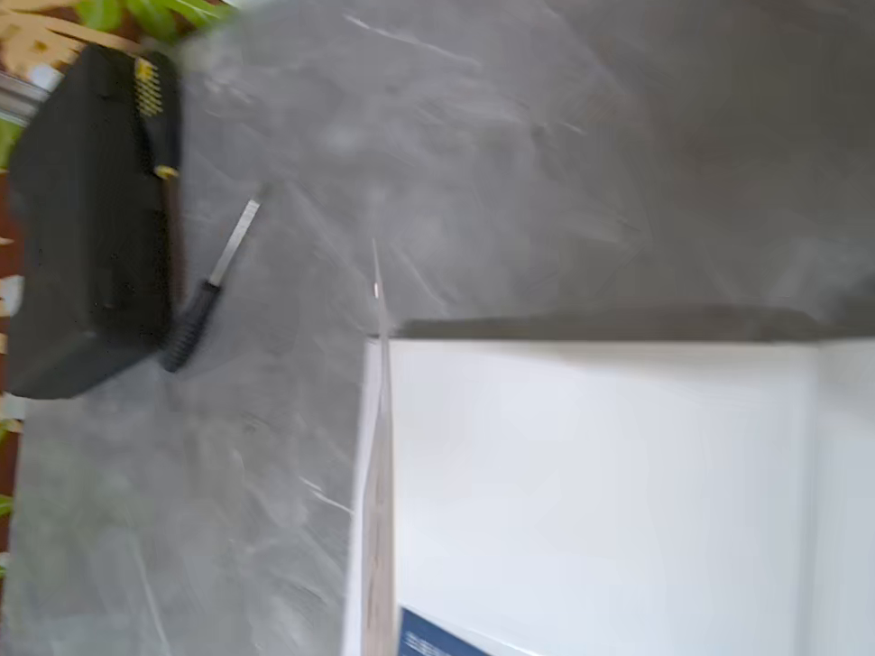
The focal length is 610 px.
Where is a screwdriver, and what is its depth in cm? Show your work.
Pixel: (189, 328)
Opposite edges: (166, 369), (258, 201)
Span in pixels = √((258 − 166)² + (369 − 201)²) = 192 px
True span ≈ 13.4 cm
Depth = focal length × true span / span in pixels = 610 × 13.4 / 192 = 42.6 cm
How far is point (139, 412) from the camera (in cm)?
49.9
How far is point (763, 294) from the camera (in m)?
0.21
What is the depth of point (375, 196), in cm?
33.5
